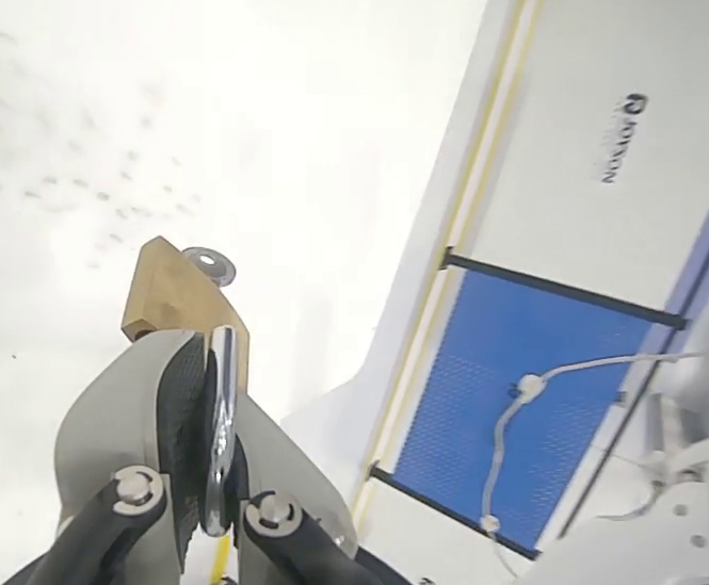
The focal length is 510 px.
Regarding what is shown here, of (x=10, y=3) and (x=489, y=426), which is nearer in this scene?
(x=10, y=3)

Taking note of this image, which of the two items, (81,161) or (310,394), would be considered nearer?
(81,161)

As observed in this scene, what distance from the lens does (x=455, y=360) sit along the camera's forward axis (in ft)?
10.516

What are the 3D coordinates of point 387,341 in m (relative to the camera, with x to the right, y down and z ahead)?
(0.179, 0.270, 2.940)

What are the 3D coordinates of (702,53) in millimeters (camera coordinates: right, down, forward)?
(1452, -997, 2650)

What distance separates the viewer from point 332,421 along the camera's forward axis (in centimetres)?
260.6

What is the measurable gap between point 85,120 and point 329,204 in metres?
0.245

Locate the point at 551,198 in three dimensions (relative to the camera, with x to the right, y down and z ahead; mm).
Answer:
(956, -448, 2957)

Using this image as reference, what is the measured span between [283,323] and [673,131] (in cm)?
278.8

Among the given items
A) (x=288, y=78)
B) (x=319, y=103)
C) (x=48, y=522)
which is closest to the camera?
(x=48, y=522)

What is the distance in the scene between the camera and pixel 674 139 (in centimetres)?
272.7

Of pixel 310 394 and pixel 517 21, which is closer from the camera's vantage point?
pixel 310 394

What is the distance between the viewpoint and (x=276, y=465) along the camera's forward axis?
0.101 metres

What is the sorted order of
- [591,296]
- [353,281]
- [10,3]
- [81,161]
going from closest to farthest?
[10,3], [81,161], [353,281], [591,296]

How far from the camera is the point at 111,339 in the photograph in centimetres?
26.7

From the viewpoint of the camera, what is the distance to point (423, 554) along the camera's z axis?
3.395m

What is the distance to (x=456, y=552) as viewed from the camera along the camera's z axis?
3289 millimetres

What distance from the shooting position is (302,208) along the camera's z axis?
1.317 ft

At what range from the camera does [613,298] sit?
2870mm

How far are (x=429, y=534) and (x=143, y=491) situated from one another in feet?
12.042

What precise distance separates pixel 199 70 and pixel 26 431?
0.679 ft

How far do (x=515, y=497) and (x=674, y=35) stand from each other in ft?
7.705

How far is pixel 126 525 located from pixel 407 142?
1.634 feet
